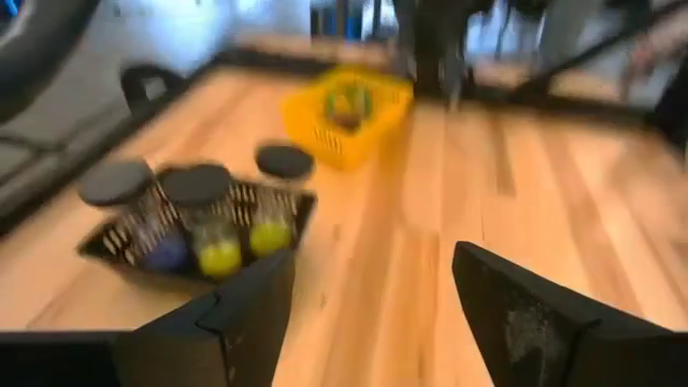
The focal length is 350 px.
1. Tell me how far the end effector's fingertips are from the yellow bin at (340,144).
29.0 centimeters
